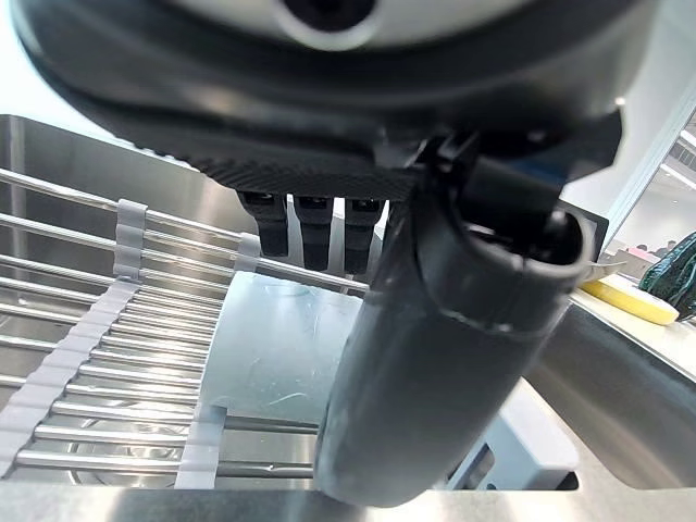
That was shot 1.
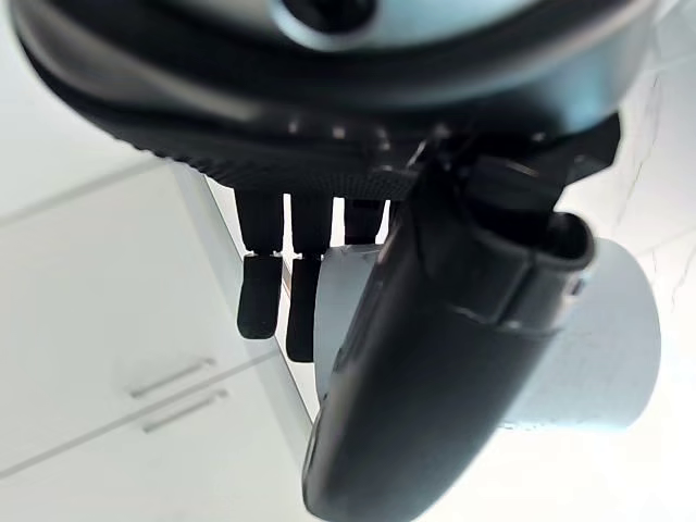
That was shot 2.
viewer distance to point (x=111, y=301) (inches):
25.1
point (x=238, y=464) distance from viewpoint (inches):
23.6
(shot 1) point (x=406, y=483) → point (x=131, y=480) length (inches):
5.8
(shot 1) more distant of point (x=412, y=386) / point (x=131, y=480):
point (x=131, y=480)
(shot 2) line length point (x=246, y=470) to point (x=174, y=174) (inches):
23.4
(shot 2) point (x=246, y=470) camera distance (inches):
23.6
